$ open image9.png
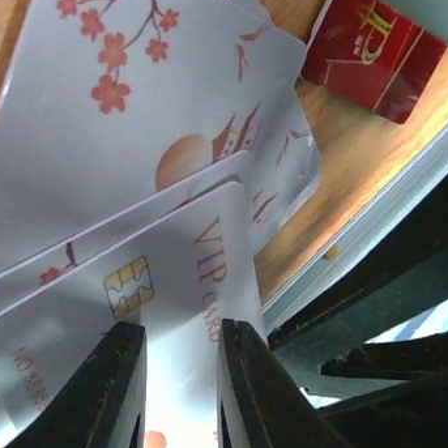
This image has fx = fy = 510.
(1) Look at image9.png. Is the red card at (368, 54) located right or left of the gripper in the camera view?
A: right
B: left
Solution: A: right
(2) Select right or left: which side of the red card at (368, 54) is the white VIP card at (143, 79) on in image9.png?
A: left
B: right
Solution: A: left
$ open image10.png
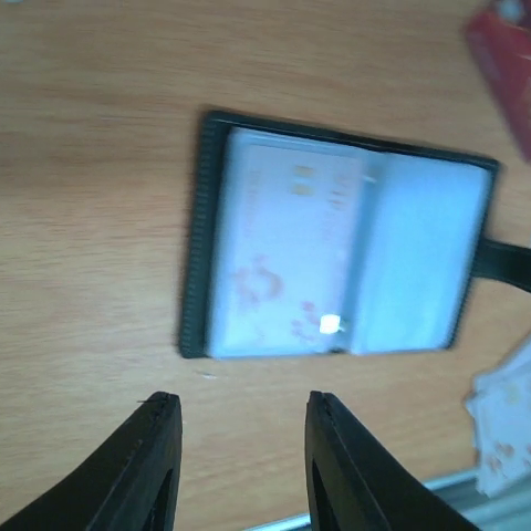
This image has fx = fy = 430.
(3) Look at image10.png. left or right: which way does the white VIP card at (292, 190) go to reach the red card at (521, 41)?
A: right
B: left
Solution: A: right
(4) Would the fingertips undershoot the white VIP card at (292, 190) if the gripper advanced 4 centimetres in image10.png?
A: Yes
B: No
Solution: A: Yes
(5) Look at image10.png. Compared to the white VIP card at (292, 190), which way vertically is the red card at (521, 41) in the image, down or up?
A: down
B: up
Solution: B: up
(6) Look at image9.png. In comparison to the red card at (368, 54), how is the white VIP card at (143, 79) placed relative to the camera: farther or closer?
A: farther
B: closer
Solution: B: closer
